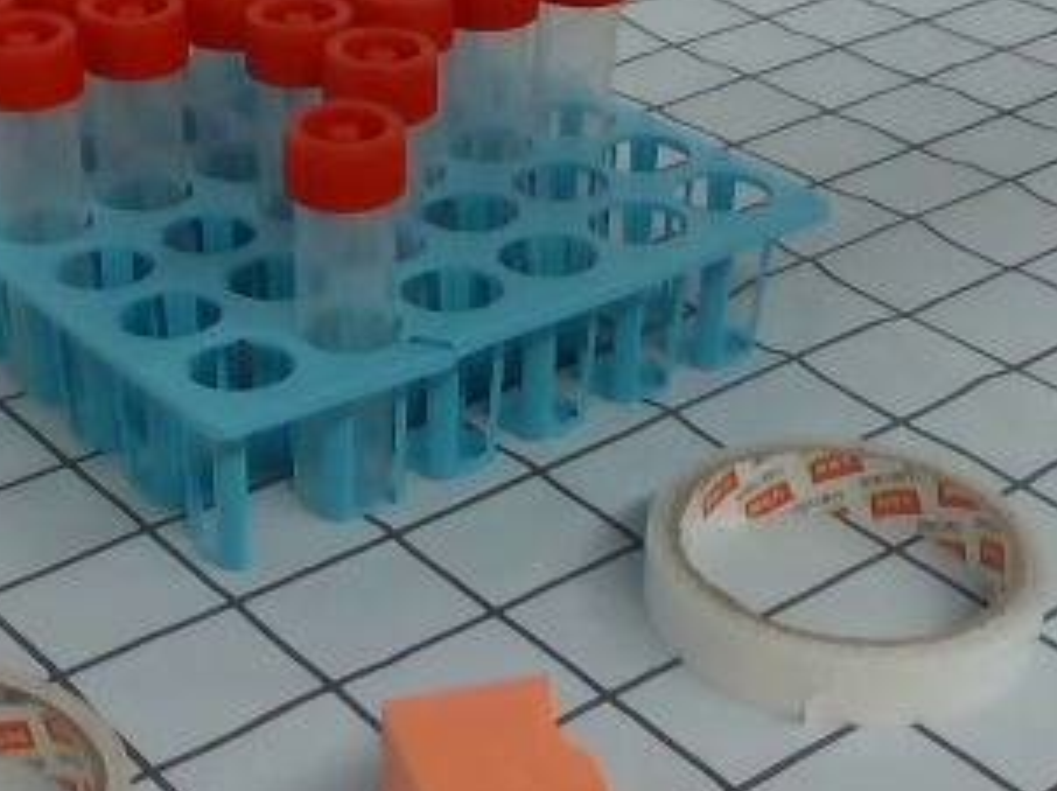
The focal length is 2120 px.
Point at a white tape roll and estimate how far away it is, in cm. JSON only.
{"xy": [817, 677], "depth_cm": 47.8}
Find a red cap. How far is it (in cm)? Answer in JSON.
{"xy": [22, 57], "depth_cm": 54.6}
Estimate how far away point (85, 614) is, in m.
0.516
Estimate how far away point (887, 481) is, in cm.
54.7
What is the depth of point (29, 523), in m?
0.551
